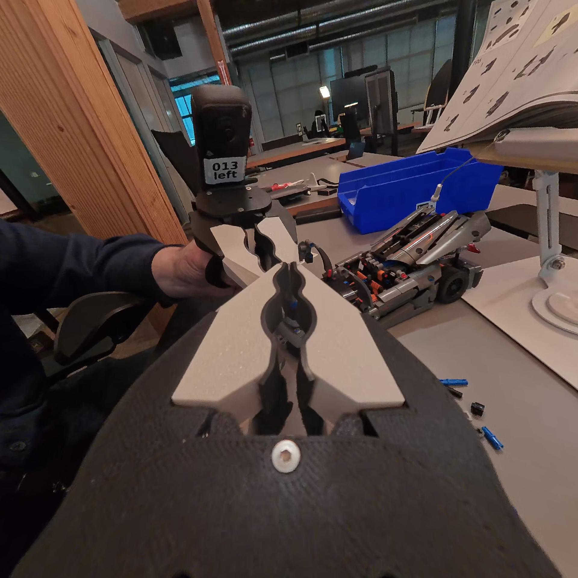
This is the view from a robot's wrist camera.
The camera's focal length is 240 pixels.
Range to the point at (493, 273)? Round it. 13 in
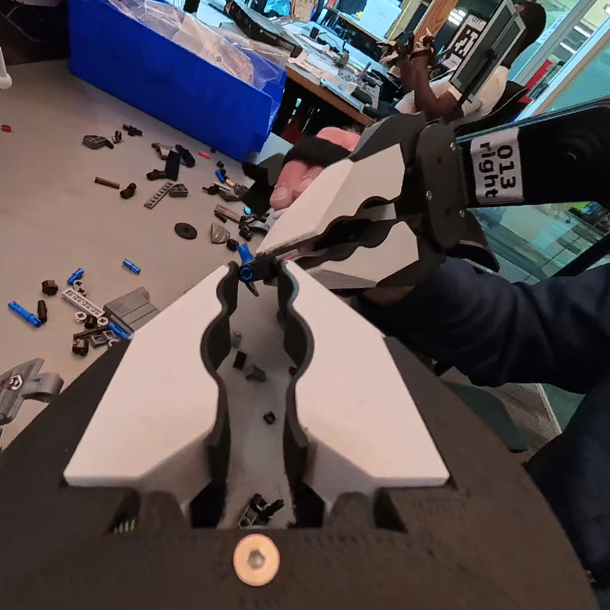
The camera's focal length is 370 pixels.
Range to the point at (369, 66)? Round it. 103 in
